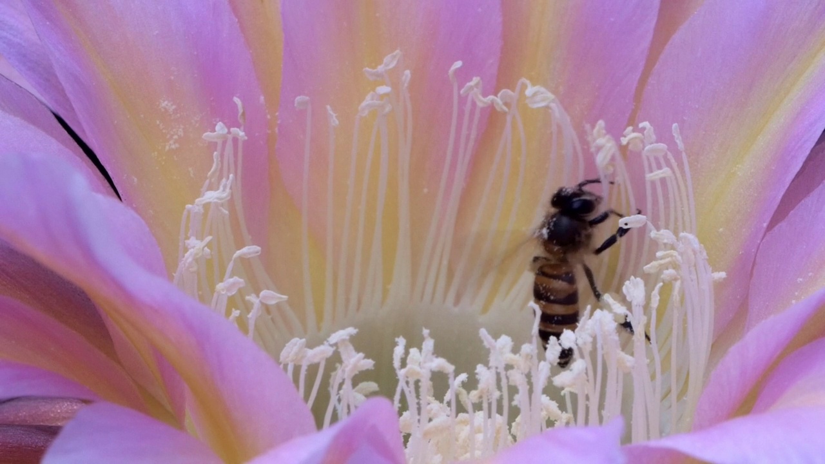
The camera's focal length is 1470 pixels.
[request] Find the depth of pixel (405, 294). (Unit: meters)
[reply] 0.103 m
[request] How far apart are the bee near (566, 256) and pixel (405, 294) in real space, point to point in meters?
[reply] 0.013 m
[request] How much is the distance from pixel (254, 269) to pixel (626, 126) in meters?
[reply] 0.026 m
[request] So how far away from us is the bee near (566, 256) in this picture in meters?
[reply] 0.096 m
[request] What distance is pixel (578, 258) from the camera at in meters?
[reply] 0.097 m
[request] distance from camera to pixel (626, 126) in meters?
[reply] 0.095 m
